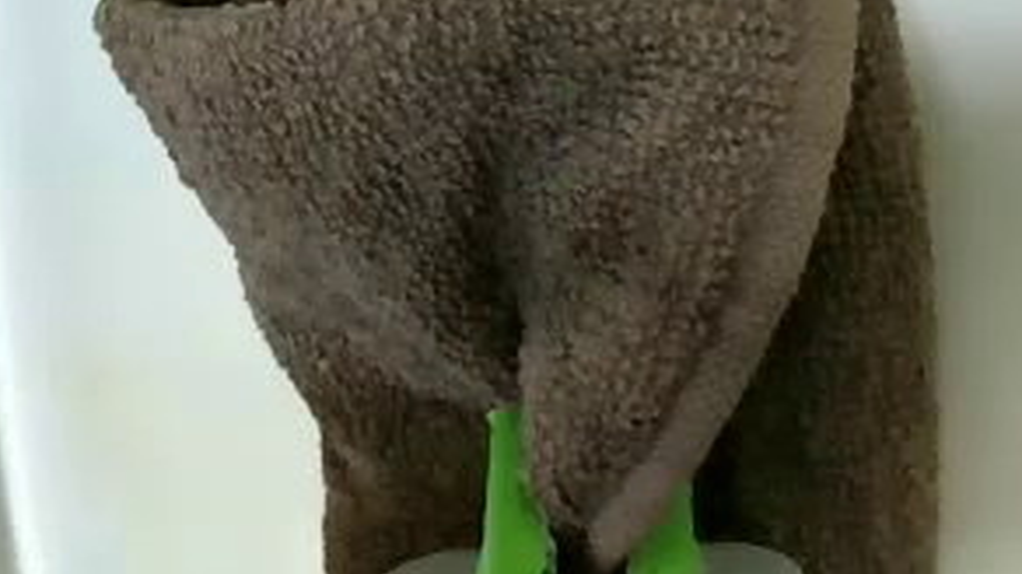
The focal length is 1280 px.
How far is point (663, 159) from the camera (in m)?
0.116
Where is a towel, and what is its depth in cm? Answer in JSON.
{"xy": [558, 183], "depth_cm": 12.3}
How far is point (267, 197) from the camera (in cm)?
13.4
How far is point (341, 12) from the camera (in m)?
0.127
